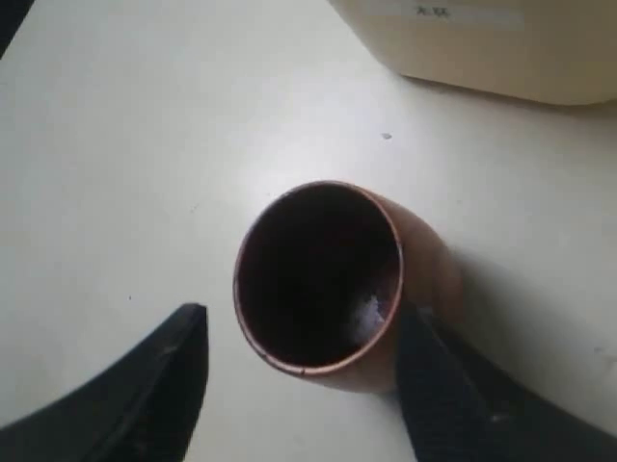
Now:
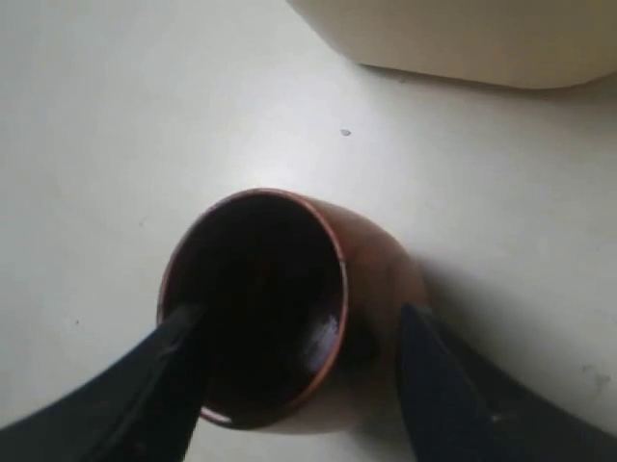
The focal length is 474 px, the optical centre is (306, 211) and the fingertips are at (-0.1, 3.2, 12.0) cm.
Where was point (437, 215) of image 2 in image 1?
[468, 211]
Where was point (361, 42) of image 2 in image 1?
[403, 56]
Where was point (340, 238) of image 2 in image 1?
[397, 224]
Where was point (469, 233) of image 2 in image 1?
[496, 228]
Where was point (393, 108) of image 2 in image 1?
[431, 116]
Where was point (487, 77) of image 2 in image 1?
[516, 92]
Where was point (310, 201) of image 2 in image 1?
[370, 193]
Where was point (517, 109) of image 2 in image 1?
[541, 122]
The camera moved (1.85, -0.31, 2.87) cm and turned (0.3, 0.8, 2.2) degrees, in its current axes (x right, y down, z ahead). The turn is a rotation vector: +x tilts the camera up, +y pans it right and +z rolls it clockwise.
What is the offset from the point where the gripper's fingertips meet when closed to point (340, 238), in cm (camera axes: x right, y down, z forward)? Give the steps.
In image 1: (397, 224)
Lens distortion: small
Without the rotation = (397, 224) rotated by (-0.3, -0.8, -2.2) degrees = (391, 223)
Parallax in x = 391 - 340 = 51 px
Pixels from centre = 391 - 306 = 85 px
Depth = (focal length * move right - pixels from centre * move ahead) / parallax = (474 * 1.85 - 85 * 2.87) / 51 = (876.9 - 243.95) / 51 = 632.95 / 51 = 12.4 cm
Right of the camera = (x - centre x) * depth / focal length = (340 - 306) * 12.4 / 474 = 0.9 cm
Down from the camera = (y - centre y) * depth / focal length = (238 - 211) * 12.4 / 474 = 0.7 cm
From the fingertips = (right, down, depth) - fingertips = (0.9, 0.7, 12.4) - (-0.1, 3.2, 12.0) = (1.0, -2.5, 0.4) cm
Is that point where the fingertips would close? no
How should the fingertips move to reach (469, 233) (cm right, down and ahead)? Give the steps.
In image 1: (496, 228)
Lens distortion: small
Without the rotation = (496, 228) rotated by (-0.3, -0.8, -2.2) degrees = (489, 223)
Parallax in x = 489 - 469 = 20 px
Pixels from centre = 489 - 306 = 183 px
Depth = (focal length * move right - pixels from centre * move ahead) / parallax = (474 * 1.85 - 183 * 2.87) / 20 = (876.9 - 525.21) / 20 = 351.69 / 20 = 17.6 cm
Right of the camera = (x - centre x) * depth / focal length = (469 - 306) * 17.6 / 474 = 6.1 cm
Down from the camera = (y - centre y) * depth / focal length = (233 - 211) * 17.6 / 474 = 0.8 cm
From the fingertips = (right, down, depth) - fingertips = (6.1, 0.8, 17.6) - (-0.1, 3.2, 12.0) = (6.2, -2.4, 5.6) cm
Is that point where the fingertips would close? no
